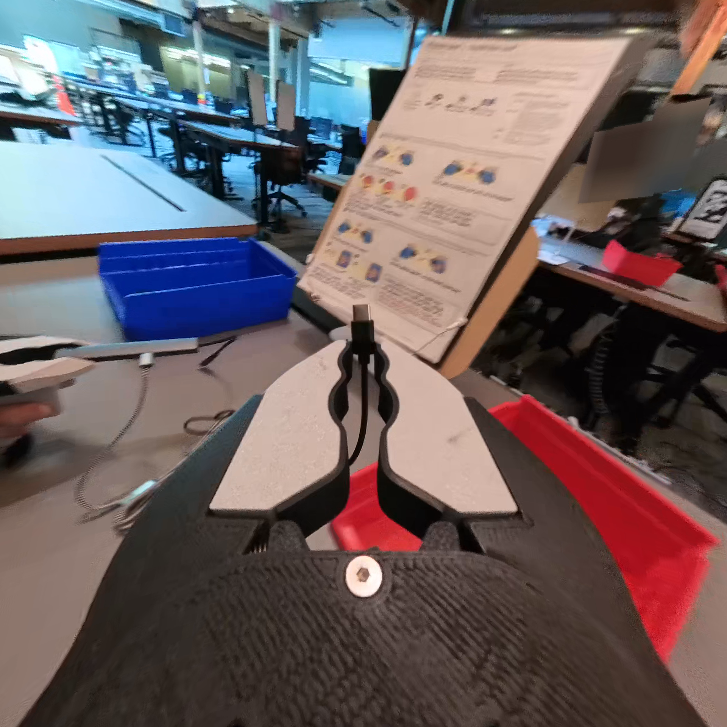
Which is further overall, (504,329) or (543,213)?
(504,329)

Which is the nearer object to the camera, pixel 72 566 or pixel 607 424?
pixel 72 566

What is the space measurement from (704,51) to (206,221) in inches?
255.46

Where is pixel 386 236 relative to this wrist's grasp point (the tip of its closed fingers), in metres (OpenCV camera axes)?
(0.035, -0.187, 0.325)

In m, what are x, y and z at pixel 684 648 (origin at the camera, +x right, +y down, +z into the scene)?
(0.315, 0.280, 0.299)

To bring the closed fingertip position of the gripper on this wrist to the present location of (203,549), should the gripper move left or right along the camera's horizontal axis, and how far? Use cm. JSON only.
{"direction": "left", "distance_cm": 3.0}

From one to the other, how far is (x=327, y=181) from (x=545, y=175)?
2092mm

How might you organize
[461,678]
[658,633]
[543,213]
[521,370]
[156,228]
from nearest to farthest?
1. [461,678]
2. [658,633]
3. [156,228]
4. [543,213]
5. [521,370]

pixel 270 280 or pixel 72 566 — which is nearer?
pixel 72 566

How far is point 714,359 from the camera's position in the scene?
135.2 centimetres

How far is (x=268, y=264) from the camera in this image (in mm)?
667

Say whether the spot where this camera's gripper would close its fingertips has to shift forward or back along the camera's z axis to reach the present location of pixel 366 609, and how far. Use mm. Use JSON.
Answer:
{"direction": "back", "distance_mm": 98}

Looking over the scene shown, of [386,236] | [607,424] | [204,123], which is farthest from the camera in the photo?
[204,123]

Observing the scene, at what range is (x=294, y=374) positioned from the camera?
0.343 ft

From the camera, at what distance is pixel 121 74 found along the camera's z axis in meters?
4.713

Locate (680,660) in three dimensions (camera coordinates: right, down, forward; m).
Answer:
(0.301, 0.283, 0.290)

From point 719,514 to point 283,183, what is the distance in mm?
4386

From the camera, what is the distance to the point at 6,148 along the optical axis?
3.880 feet

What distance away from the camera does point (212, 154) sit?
3464 mm

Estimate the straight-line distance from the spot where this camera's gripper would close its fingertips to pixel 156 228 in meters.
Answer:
0.916

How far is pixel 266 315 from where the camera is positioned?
0.612m

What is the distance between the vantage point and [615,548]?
1.141 feet

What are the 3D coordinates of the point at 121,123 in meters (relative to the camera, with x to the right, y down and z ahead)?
(-3.534, -3.511, 4.458)

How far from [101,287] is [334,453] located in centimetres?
77.3

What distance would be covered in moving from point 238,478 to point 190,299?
50.4 cm

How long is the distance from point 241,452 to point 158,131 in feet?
20.158

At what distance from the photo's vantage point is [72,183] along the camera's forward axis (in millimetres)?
974
